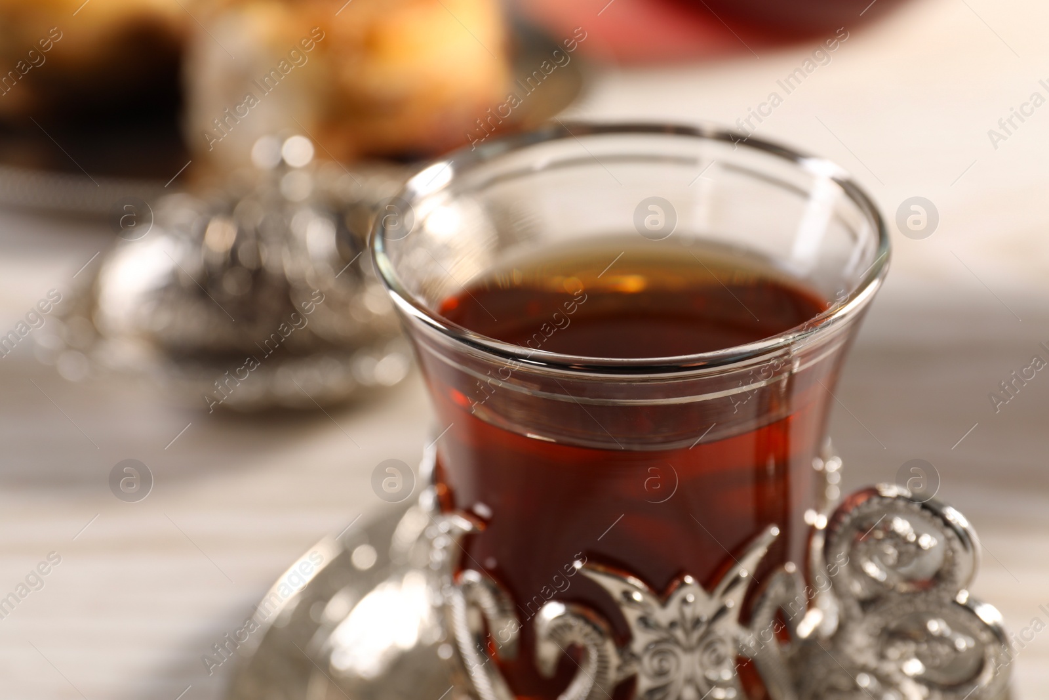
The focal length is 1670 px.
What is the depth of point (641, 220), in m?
0.235
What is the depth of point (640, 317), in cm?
22.2
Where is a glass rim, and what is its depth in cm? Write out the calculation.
Position in the image: (636, 363)
Edges: (372, 250), (888, 254)
Apparent span = √((888 − 372)² + (254 − 250)²) = 516 px
True span ≈ 6.0 cm
Depth = focal length × true span / apparent span = 1670 × 6.0 / 516 = 19.4 cm
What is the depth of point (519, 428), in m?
0.196
